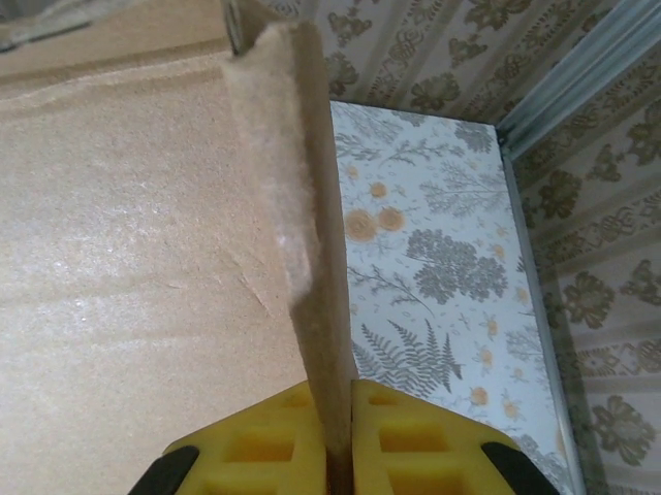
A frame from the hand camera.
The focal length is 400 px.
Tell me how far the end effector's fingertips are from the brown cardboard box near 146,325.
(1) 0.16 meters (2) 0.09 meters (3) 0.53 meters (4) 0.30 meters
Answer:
(2)
